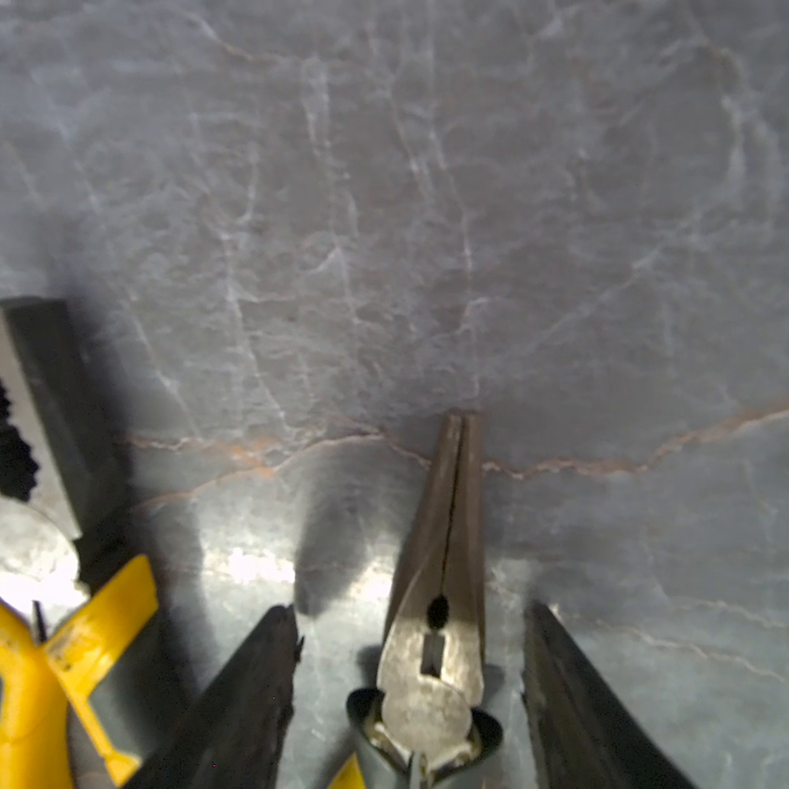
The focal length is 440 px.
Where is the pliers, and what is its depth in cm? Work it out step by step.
Position in the image: (60, 603)
Edge pixels: (42, 299), (81, 723)
Apparent span = √((81 - 42)² + (723 - 299)²) = 426 px
Actual span ≈ 8.4 cm
Distance from the camera = focal length × actual span / apparent span = 440 × 8.4 / 426 = 8.7 cm
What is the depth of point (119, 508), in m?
0.095
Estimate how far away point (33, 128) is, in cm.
7.9
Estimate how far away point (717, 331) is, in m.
0.077
